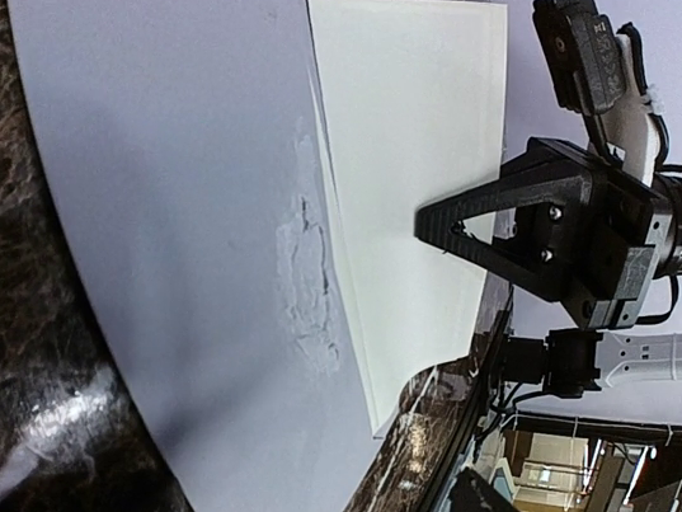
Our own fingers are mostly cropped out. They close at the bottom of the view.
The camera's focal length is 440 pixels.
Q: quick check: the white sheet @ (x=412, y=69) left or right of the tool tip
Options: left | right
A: right
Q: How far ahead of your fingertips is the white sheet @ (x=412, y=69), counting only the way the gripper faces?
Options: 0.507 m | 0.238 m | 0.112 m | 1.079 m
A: 0.112 m
